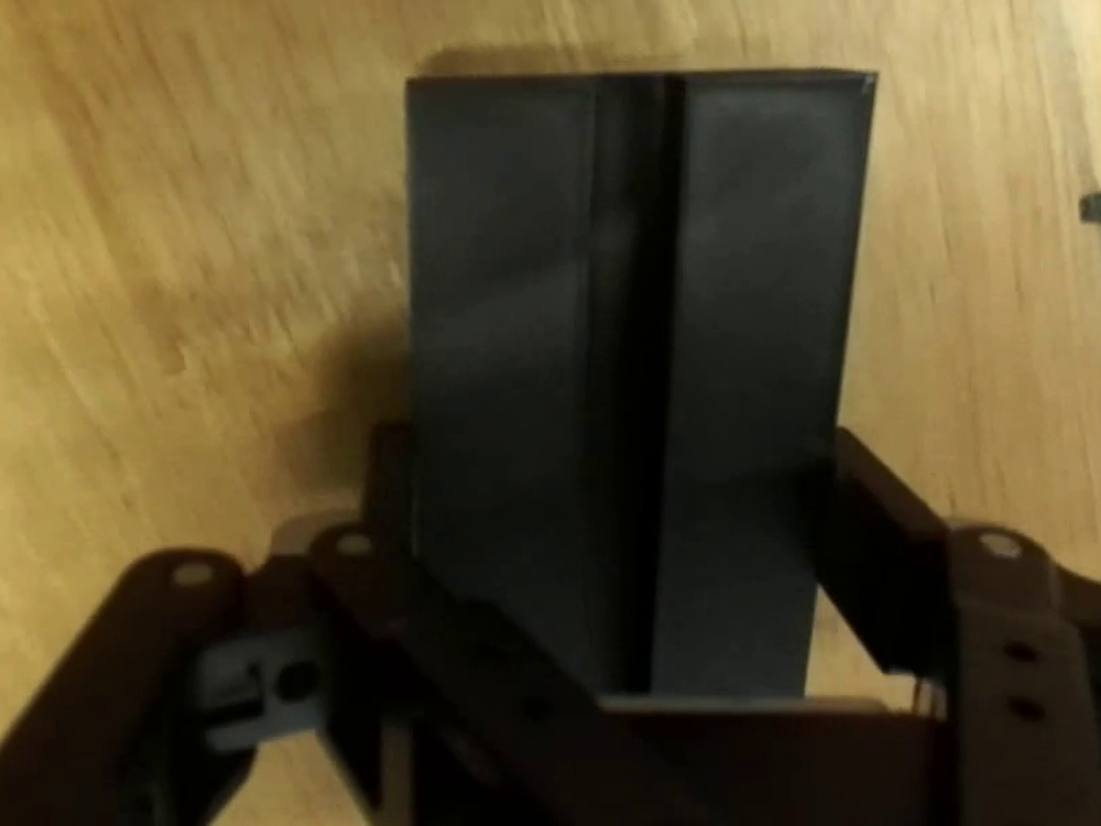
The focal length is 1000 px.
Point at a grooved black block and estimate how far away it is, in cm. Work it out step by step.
Position in the image: (638, 201)
Opposite edges: (414, 375), (839, 384)
Size in the image = √((839 - 414)² + (384 - 375)²) = 425 px
Physical size ≈ 6.2 cm
Distance = focal length · physical size / size in the image = 1000 · 6.2 / 425 = 14.6 cm
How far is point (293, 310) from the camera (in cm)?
16.8
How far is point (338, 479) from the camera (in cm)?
17.6
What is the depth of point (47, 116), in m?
0.16
